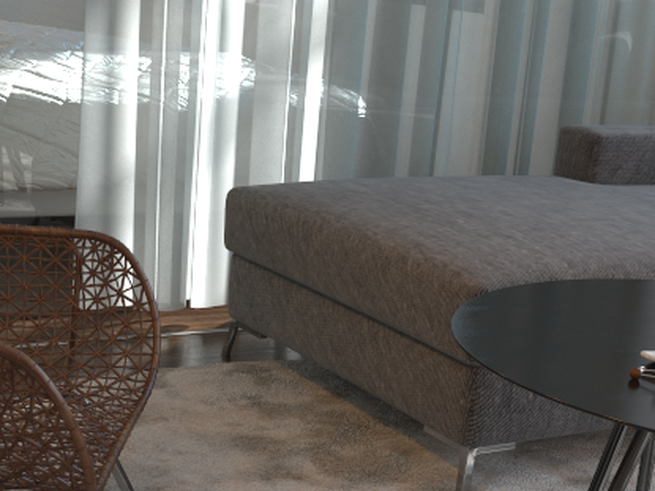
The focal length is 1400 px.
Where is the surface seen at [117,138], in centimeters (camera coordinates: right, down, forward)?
(-48, -24, 325)

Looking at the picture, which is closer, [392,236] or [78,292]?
[78,292]

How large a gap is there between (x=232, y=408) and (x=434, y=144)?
1129 mm

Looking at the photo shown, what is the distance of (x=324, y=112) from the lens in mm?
3516

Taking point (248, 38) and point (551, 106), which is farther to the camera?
point (551, 106)

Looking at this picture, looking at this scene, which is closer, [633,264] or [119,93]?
[633,264]

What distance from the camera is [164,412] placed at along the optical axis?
2820 millimetres

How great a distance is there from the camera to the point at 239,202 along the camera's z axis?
3.14 metres

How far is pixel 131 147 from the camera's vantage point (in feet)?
10.7

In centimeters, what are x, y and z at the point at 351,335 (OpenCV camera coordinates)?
(5, 18, 278)

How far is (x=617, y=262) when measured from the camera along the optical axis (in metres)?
2.61

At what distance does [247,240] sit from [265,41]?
0.55m

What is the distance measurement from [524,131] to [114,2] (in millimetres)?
1236

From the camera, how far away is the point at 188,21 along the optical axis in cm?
328

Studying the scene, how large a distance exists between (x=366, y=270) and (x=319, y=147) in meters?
0.90

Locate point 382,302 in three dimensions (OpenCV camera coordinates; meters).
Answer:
(0.10, 0.11, 2.64)

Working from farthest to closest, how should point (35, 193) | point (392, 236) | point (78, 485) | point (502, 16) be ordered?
point (502, 16), point (35, 193), point (392, 236), point (78, 485)

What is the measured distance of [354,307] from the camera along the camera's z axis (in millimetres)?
2751

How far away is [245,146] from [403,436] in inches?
37.5

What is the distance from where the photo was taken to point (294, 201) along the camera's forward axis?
302 centimetres

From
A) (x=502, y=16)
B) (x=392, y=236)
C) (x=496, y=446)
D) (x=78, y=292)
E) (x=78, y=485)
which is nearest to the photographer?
(x=78, y=485)

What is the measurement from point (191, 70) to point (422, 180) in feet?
1.94

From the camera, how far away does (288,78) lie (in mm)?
3442
